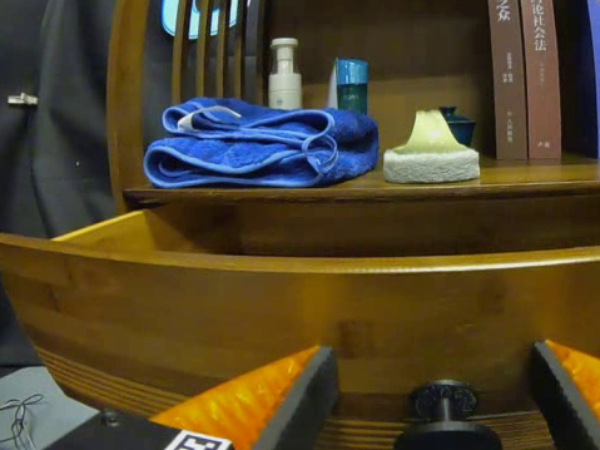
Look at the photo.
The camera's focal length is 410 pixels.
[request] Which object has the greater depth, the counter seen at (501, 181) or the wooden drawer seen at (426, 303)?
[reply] the counter
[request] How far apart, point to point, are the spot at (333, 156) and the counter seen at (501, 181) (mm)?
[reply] 121 millimeters
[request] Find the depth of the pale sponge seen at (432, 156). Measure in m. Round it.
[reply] 0.27 meters
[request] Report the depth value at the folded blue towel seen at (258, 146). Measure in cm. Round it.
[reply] 31 centimeters
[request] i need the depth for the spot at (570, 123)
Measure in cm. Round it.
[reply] 44 centimeters
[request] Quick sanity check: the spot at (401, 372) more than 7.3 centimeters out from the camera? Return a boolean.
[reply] true
